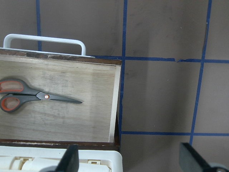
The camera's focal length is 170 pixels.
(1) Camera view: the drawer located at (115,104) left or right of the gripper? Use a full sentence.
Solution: The drawer located at (115,104) is positioned to the gripper's left.
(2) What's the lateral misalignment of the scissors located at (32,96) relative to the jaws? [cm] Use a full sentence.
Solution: The lateral offset of the scissors located at (32,96) from the gripper fingertips is 19.8 centimeters to the left.
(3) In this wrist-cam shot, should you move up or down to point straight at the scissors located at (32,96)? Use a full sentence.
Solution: Aiming the end effector at the scissors located at (32,96) requires, in the camera image, a move up.
